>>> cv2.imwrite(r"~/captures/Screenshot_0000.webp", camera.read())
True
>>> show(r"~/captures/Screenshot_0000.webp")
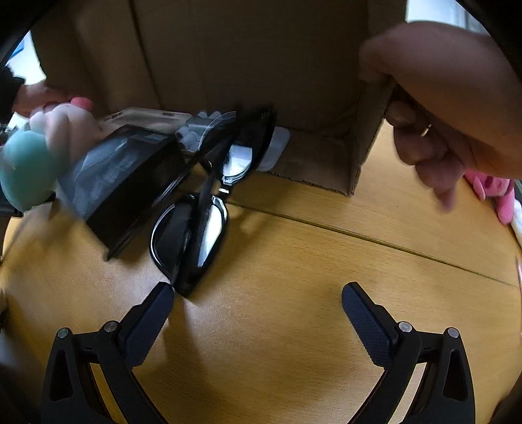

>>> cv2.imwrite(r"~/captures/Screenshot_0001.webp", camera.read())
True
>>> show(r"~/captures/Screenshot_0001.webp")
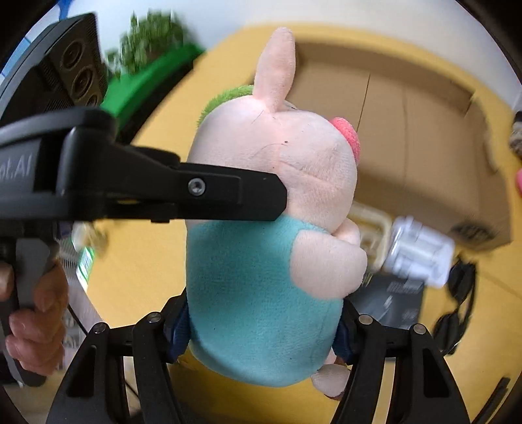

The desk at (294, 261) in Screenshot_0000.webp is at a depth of 12.4 centimeters.
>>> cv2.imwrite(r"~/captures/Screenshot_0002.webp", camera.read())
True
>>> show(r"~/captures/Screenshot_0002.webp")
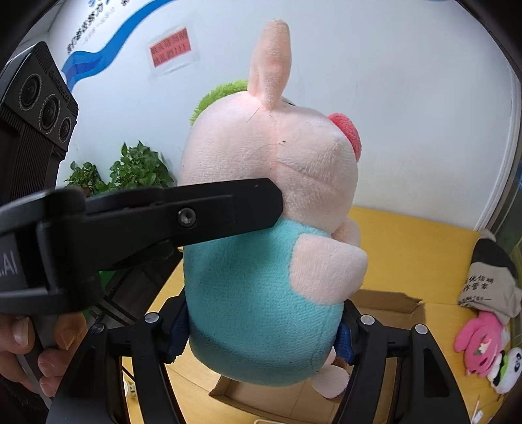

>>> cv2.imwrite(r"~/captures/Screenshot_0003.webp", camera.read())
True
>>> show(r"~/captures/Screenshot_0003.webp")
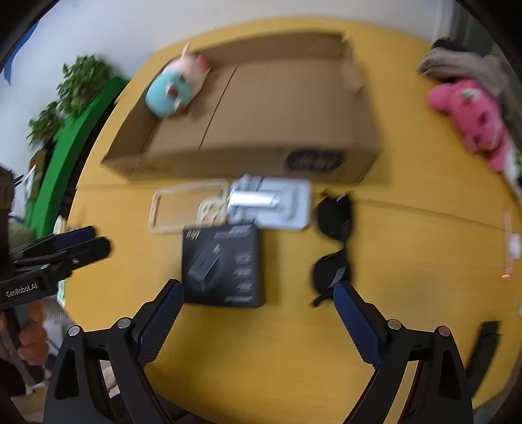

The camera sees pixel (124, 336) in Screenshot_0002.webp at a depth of 5.9 centimeters.
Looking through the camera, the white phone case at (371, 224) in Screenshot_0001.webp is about 23.9 centimeters away.
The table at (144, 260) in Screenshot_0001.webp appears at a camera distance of 34.0 centimeters.
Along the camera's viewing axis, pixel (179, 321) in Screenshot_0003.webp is 27.4 centimeters out.
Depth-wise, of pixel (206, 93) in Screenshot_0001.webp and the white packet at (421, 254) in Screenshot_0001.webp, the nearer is the white packet at (421, 254) in Screenshot_0001.webp.
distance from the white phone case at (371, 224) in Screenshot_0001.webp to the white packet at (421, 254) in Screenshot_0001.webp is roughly 8.6 centimeters
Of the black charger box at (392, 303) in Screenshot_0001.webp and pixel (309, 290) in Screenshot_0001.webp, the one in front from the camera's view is pixel (309, 290) in Screenshot_0001.webp.
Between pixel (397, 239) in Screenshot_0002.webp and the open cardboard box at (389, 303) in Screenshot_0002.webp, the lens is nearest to the open cardboard box at (389, 303) in Screenshot_0002.webp.
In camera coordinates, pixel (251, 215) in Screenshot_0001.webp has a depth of 6.9 centimeters.
